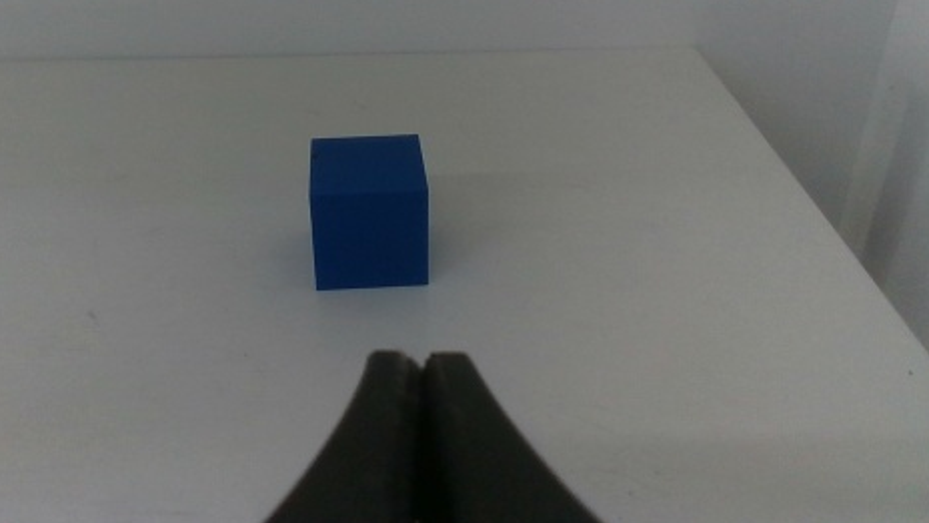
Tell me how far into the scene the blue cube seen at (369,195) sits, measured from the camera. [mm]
About 378 mm.

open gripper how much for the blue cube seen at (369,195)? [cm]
About 4.9 cm.

